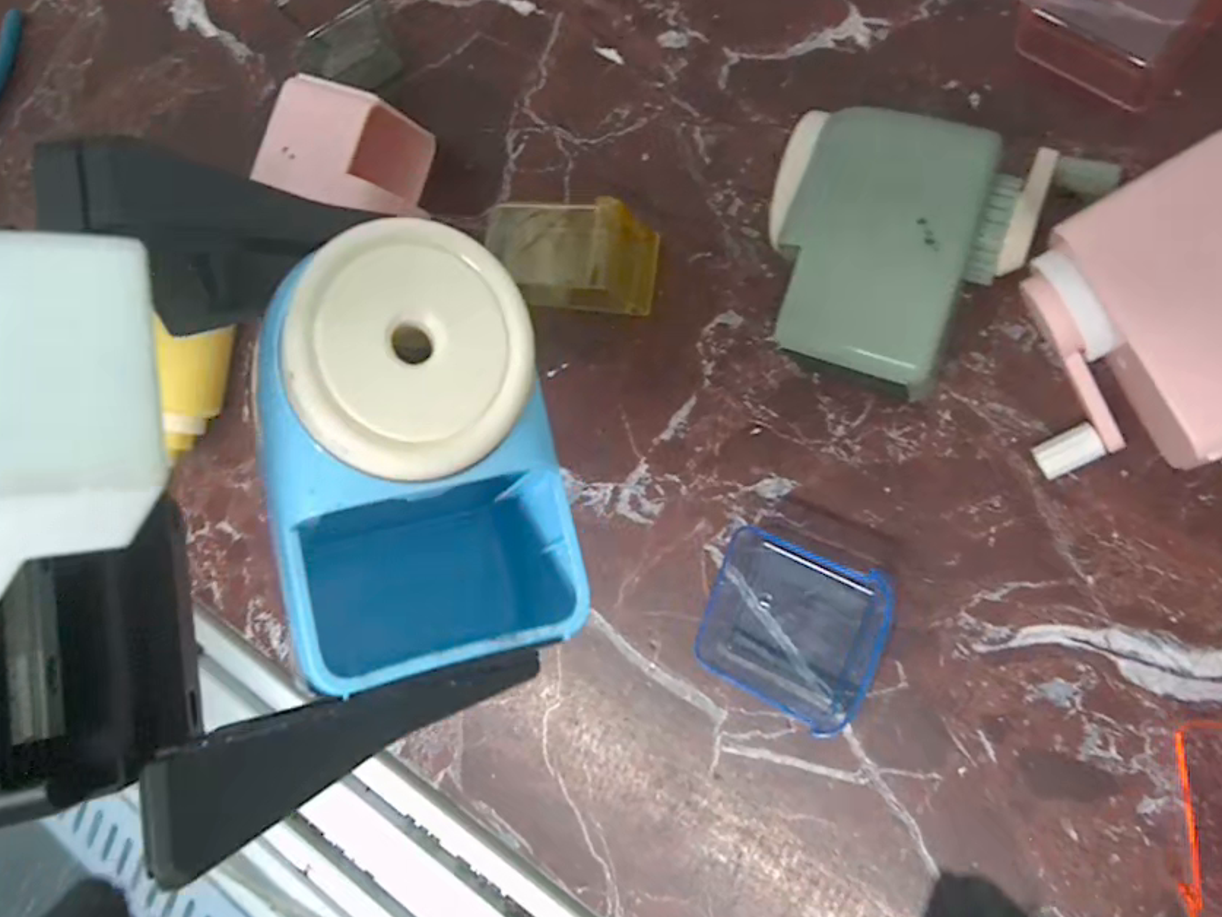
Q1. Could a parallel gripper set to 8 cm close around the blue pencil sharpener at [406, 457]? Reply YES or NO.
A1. YES

